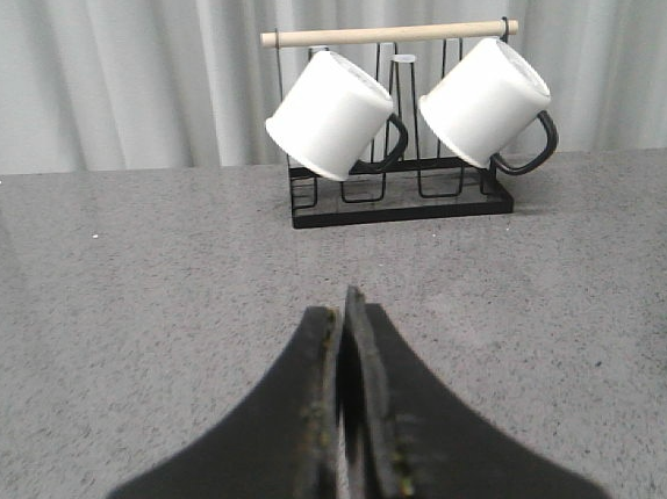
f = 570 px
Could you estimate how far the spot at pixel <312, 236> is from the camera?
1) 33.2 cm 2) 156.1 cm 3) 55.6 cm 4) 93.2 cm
3

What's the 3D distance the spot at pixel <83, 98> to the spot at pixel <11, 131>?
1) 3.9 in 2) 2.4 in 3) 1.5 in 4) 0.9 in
1

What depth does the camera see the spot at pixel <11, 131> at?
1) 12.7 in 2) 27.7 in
2

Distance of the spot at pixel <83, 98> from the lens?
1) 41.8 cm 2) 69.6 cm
2

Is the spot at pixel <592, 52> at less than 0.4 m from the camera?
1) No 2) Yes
1

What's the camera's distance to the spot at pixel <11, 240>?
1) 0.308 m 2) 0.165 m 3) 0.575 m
3

